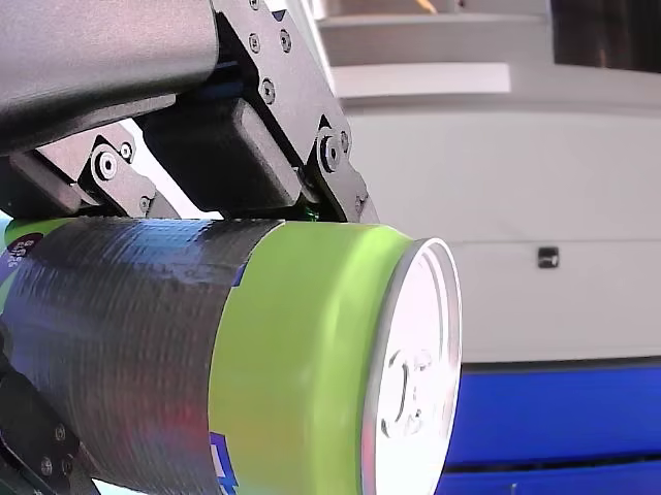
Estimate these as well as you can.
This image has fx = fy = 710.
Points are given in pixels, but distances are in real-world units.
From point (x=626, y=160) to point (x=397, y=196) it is 0.84m.
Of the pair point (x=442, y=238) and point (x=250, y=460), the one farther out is point (x=442, y=238).
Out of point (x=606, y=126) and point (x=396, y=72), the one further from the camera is point (x=396, y=72).
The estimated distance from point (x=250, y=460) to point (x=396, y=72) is 2.47m.
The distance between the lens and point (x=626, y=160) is 2.04m.
